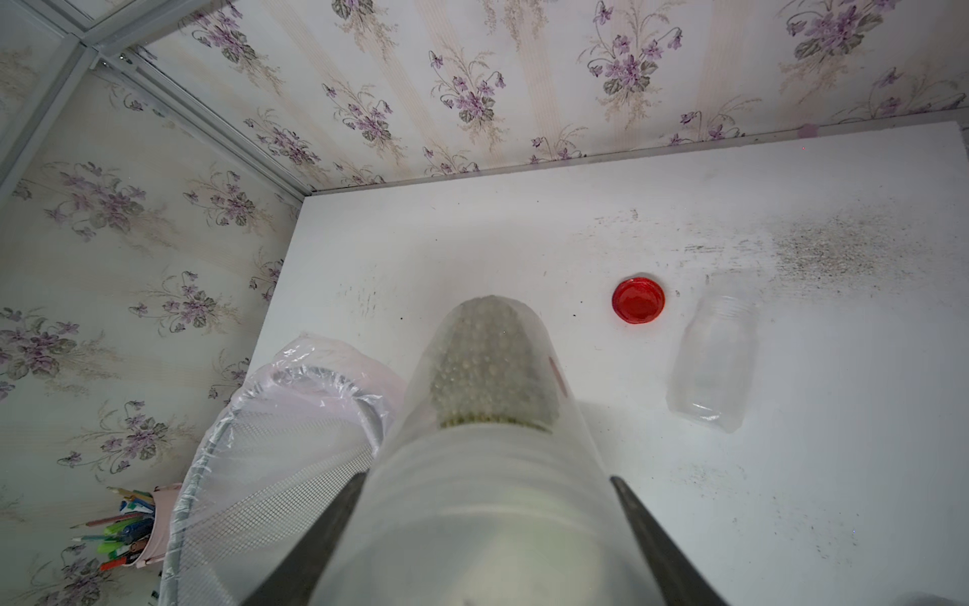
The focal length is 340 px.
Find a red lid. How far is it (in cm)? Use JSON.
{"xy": [637, 297], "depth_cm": 47.3}
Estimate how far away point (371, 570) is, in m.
0.060
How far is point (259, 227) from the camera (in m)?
0.784
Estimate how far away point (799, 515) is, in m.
0.350
